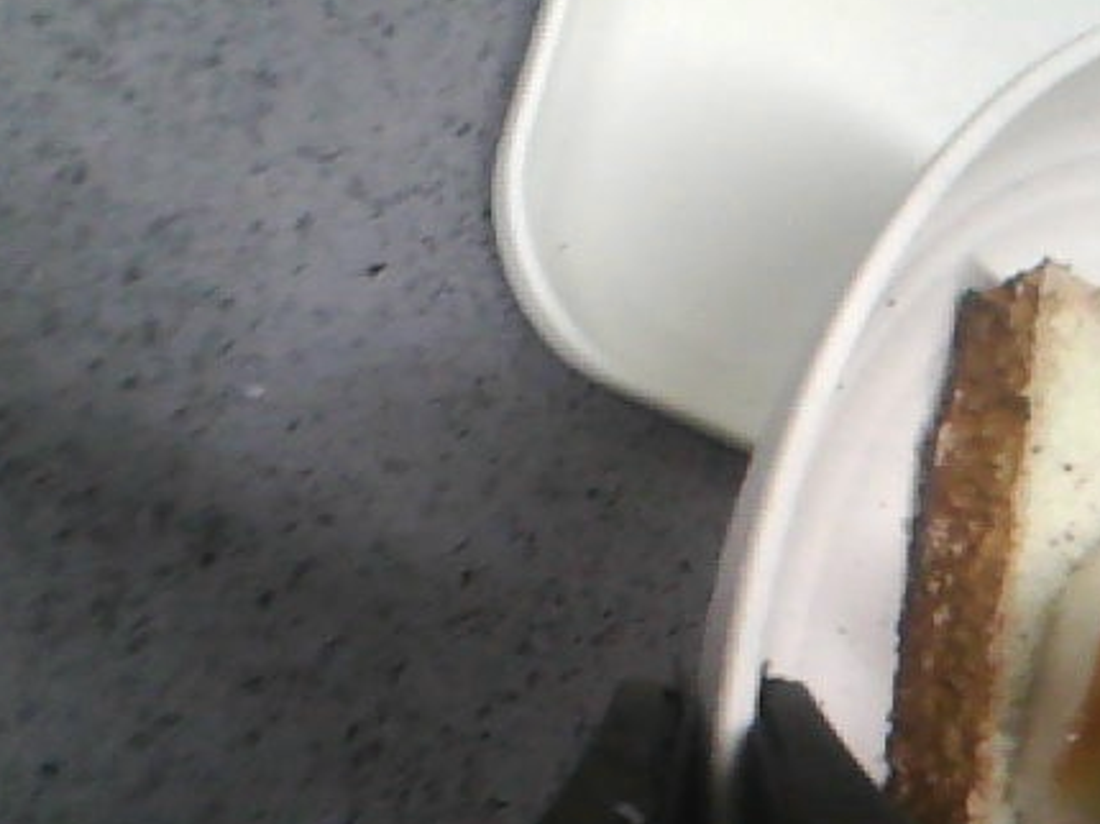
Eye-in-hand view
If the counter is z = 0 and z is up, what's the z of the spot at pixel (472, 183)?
0.000 metres.

